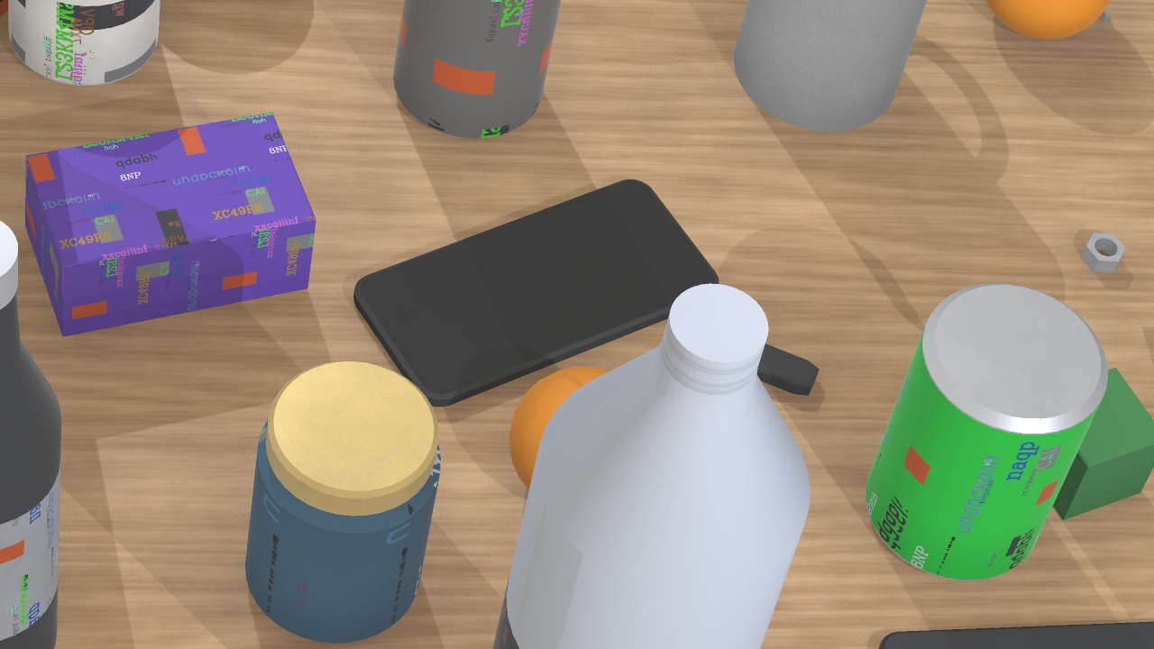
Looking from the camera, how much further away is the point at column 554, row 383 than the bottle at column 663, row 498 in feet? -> About 0.9 ft
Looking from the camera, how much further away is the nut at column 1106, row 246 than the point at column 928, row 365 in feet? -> About 0.6 ft
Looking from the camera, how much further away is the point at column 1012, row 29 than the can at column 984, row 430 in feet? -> About 0.9 ft
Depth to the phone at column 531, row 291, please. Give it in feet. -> About 4.2 ft
